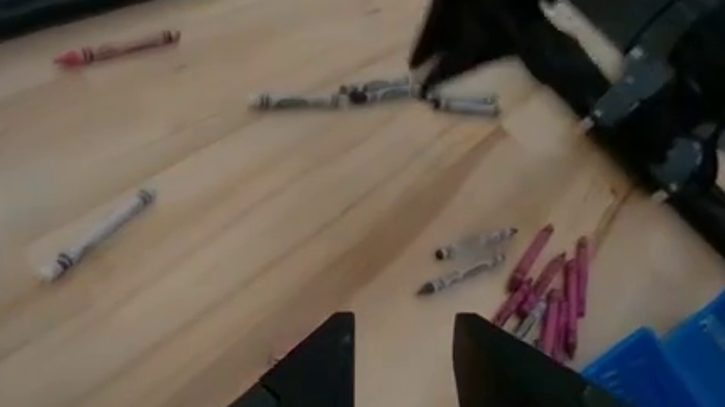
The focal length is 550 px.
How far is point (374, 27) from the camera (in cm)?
52.2
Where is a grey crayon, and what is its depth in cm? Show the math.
Position in the image: (68, 259)
Opposite edges: (45, 277), (153, 191)
Size in pixels = sqrt((153 - 45)^2 + (277 - 191)^2) = 138 px
Real size ≈ 7.9 cm
Depth = focal length * real size / size in pixels = 550 * 7.9 / 138 = 31.5 cm
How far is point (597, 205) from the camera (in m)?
0.532
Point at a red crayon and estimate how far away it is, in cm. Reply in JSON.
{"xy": [78, 56], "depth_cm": 36.5}
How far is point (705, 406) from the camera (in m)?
0.371
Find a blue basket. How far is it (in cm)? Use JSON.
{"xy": [724, 380], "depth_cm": 47.5}
